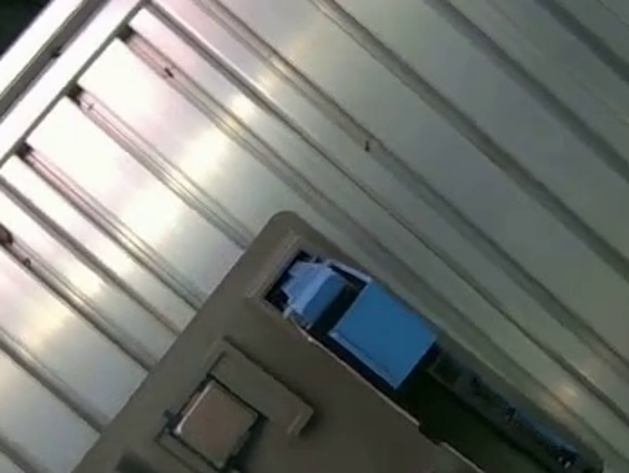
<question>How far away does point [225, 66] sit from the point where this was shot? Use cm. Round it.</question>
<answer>It's about 37 cm away.</answer>
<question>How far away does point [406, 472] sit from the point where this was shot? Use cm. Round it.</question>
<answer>It's about 37 cm away.</answer>
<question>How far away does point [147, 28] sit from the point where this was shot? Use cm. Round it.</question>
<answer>It's about 37 cm away.</answer>
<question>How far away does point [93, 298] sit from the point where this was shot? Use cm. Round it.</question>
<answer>It's about 36 cm away.</answer>
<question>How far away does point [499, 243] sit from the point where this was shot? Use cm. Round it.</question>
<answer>It's about 38 cm away.</answer>
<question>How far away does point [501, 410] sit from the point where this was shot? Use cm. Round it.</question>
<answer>It's about 22 cm away.</answer>
